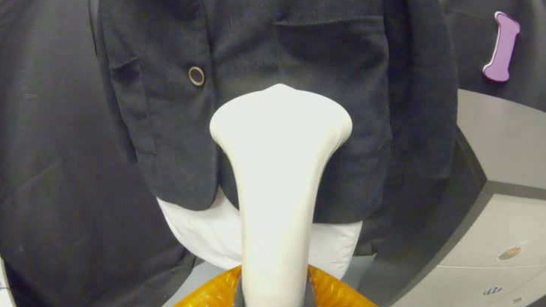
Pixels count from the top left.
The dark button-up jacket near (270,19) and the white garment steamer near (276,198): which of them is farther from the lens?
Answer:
the dark button-up jacket
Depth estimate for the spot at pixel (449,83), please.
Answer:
approx. 17.3 cm
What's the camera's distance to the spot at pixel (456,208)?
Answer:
approx. 19.5 cm
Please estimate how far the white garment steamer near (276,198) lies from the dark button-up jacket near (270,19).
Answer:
approx. 17.7 cm
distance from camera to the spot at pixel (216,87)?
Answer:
approx. 23.2 cm
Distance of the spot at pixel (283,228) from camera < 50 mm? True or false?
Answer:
false
